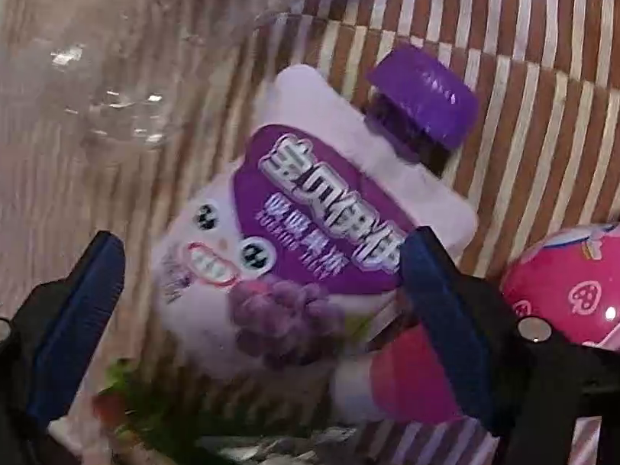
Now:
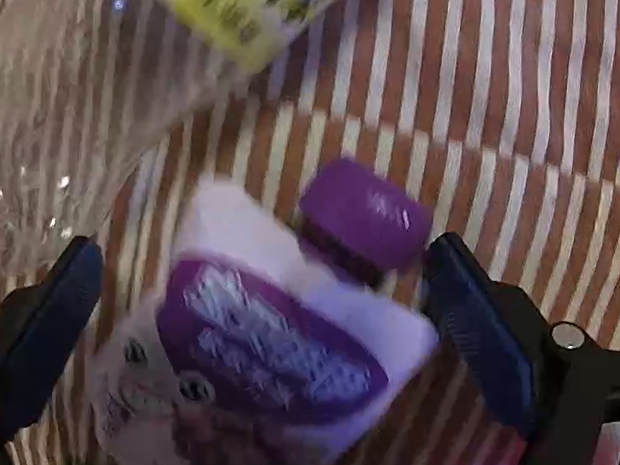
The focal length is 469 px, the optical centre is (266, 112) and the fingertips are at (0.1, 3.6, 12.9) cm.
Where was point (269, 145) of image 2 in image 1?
[317, 56]
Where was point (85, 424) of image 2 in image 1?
[142, 308]
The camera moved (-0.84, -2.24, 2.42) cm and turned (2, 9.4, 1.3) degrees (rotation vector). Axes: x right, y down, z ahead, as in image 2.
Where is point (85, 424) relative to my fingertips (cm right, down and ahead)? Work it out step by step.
In image 1: (142, 308)
Lens distortion: too large to triangulate
Estimated depth ≈ 13.5 cm
Right of the camera ≈ -6.7 cm
Down from the camera ≈ 11.5 cm
From the fingertips = (right, down, depth) - fingertips = (-6.7, 11.5, 13.5) - (0.1, 3.6, 12.9) = (-6.8, 7.9, 0.6) cm
Between the fingers? no
